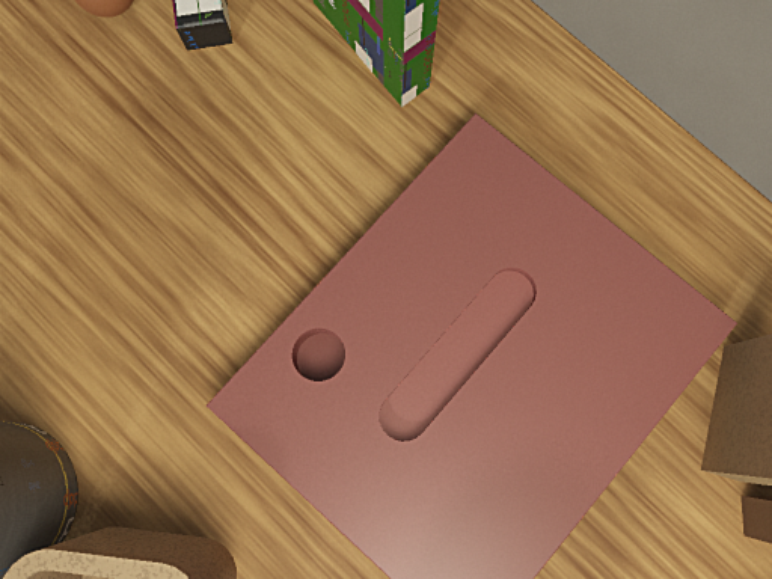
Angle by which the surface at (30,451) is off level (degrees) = 90
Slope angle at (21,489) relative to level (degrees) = 90
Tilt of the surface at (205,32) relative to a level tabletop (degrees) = 89
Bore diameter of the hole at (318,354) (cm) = 2
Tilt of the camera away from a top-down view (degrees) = 12
